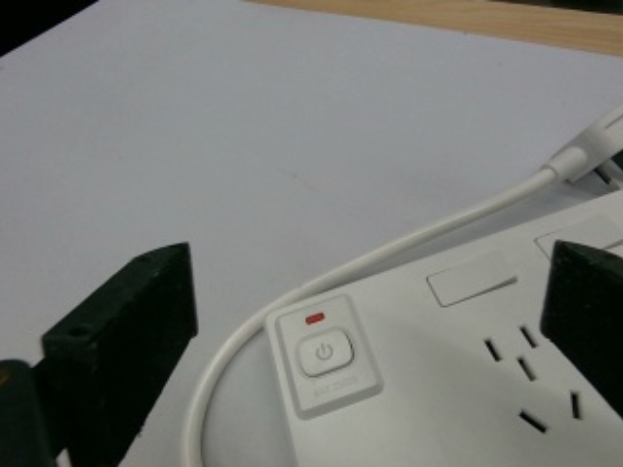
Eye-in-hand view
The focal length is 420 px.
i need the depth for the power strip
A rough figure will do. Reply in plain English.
From the lens, the power strip is about 13 centimeters away.
